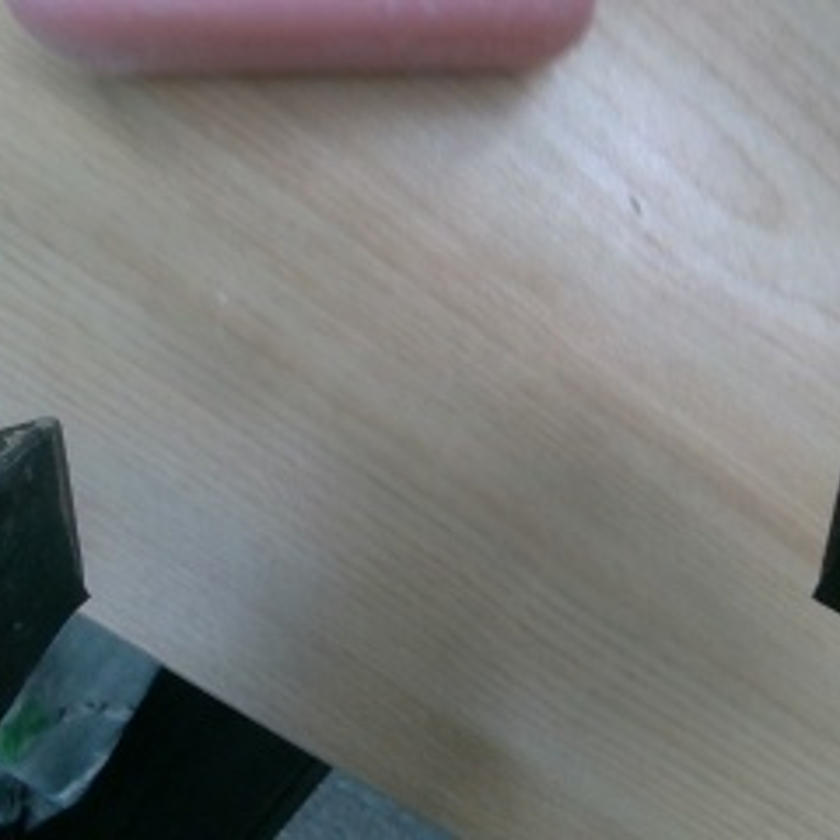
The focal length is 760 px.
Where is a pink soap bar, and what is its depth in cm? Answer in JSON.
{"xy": [134, 36], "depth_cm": 9.8}
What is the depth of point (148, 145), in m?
0.122
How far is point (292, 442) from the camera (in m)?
0.130
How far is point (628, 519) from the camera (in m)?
0.133
